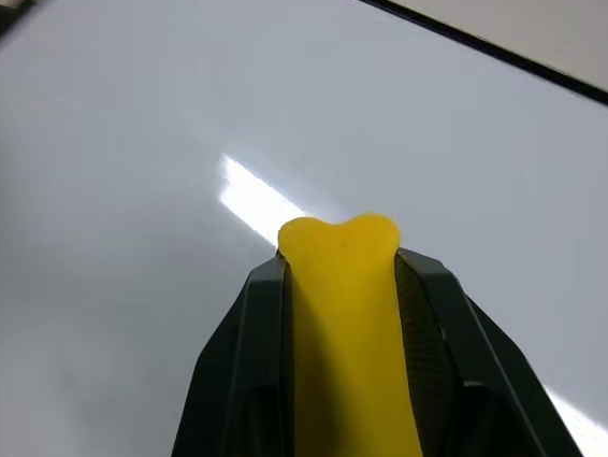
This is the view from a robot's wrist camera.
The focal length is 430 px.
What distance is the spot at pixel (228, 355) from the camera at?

About 2.6 inches.

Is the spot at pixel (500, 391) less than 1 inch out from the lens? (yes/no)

No.

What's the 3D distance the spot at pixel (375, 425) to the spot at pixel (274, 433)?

About 1.0 inches.

